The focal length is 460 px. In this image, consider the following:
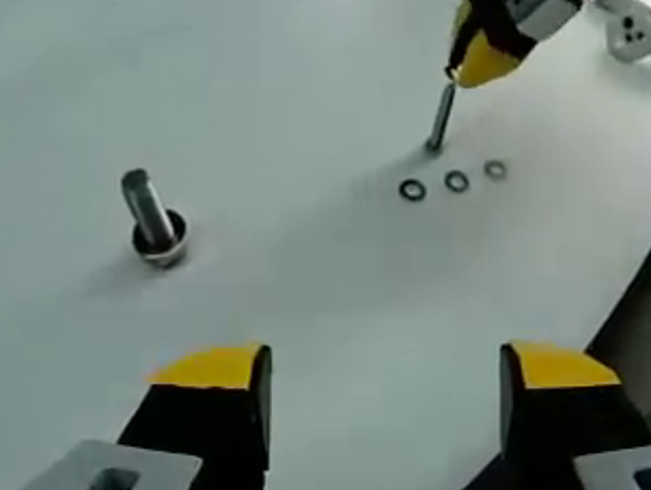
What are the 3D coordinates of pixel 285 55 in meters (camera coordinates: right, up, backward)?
(-0.040, 0.176, -0.402)

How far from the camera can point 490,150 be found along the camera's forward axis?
1.121 ft

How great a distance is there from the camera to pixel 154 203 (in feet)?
0.800

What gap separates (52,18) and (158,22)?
0.165 meters

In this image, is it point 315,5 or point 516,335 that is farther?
point 315,5

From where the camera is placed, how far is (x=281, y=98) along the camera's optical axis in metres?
0.368

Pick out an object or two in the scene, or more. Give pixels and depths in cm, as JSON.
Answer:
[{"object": "worktop", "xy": [91, 57], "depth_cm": 39.8}]

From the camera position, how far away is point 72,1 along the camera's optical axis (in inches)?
18.47

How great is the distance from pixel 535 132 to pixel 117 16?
0.469 m

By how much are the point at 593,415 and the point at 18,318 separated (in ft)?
1.019

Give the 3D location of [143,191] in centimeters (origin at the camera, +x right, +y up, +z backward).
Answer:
(-9.9, 2.5, -23.3)

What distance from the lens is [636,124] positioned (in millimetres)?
369

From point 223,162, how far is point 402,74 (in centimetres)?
18.5

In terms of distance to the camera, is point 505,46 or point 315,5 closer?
point 505,46

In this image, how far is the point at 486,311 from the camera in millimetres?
268

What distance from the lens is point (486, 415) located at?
234 millimetres

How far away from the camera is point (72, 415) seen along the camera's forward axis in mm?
224

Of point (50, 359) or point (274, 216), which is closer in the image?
point (50, 359)
